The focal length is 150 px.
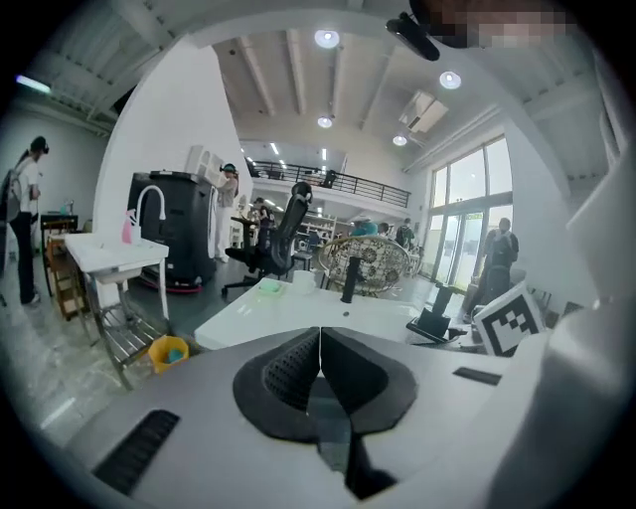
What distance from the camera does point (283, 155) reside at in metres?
5.39

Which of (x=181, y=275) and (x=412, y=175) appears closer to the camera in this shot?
(x=181, y=275)

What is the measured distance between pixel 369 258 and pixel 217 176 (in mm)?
3322

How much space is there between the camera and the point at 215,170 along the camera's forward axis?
92.68 inches

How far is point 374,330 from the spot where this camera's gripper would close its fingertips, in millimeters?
351

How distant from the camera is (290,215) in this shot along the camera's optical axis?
1.16 m

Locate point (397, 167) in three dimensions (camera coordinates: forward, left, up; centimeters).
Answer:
(523.7, -324.1, 363.9)

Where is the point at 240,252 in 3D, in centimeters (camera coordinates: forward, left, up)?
(116.0, 64.3, 3.3)

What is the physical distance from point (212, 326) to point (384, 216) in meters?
6.56

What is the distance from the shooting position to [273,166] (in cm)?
566.5

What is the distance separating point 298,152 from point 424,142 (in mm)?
4819

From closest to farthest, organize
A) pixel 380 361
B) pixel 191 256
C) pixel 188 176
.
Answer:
pixel 380 361
pixel 188 176
pixel 191 256

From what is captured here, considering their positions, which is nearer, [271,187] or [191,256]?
[191,256]

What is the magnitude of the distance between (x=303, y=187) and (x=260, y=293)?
1040mm

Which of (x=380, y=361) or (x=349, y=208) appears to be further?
(x=349, y=208)

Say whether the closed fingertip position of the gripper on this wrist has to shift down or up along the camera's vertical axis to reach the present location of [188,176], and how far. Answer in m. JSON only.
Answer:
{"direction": "up", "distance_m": 0.690}

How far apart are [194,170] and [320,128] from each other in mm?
4944

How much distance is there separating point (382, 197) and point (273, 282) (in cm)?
633.9

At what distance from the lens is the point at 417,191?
515.5cm

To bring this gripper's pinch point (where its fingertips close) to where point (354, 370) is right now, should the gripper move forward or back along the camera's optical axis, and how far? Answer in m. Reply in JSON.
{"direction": "back", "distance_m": 0.040}

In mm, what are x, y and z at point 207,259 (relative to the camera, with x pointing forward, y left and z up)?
(1338, 1146, -40)

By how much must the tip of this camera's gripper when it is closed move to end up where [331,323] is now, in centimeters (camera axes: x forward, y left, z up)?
(27.7, -2.6, -13.0)

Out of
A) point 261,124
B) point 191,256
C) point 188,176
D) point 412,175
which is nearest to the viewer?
point 188,176

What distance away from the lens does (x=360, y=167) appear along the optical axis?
535.5 centimetres

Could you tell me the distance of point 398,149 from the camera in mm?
4878

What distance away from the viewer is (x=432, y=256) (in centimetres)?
445.5

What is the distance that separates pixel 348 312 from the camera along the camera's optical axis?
0.48 meters
